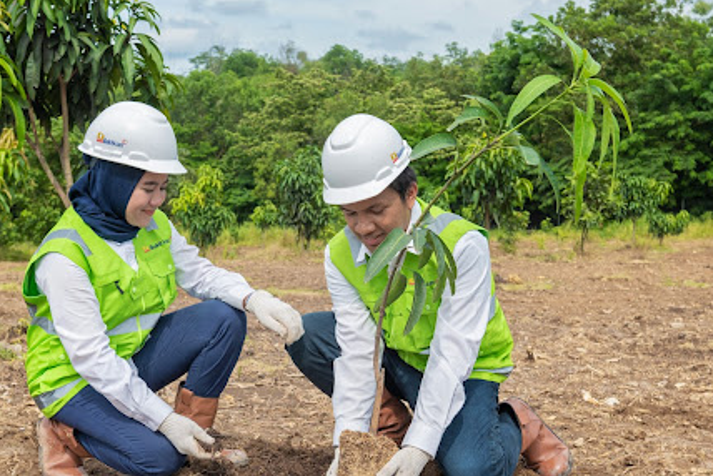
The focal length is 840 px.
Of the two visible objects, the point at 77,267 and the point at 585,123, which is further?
the point at 77,267

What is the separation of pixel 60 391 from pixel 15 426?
95cm

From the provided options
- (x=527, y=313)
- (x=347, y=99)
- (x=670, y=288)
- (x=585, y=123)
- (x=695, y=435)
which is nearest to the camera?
(x=585, y=123)

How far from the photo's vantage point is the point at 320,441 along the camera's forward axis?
11.2 feet

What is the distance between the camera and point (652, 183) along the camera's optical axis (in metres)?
17.2

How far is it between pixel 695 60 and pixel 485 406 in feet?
89.9

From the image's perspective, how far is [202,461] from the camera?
2800 millimetres

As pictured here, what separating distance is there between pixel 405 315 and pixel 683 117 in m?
25.6

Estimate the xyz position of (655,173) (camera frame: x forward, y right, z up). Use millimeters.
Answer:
(25907, 9138, 1959)

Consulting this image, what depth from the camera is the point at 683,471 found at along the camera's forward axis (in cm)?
300

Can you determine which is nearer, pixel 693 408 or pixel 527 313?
pixel 693 408

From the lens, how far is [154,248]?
116 inches

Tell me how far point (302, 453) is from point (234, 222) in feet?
44.0

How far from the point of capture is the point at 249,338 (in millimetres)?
5884

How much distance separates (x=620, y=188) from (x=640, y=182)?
45cm

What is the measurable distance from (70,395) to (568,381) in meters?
2.77

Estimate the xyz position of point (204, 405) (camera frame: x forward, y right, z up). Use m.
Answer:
(2.99, -0.55, -0.60)

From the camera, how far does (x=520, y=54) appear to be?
1123 inches

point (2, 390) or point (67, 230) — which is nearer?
point (67, 230)

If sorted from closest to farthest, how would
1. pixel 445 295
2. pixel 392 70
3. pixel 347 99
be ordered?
1. pixel 445 295
2. pixel 347 99
3. pixel 392 70

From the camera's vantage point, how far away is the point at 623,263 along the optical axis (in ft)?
42.4

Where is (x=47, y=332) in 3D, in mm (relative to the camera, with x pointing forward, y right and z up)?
(2777, -1038, -316)

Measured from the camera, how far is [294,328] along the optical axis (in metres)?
2.92
